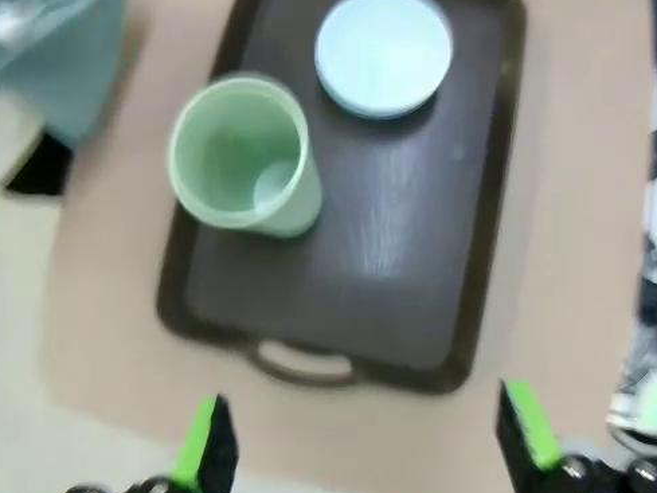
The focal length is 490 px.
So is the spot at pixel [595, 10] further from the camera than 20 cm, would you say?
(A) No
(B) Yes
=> B
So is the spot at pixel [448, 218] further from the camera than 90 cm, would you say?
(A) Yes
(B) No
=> B
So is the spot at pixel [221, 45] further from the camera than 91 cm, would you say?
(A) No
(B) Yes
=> A
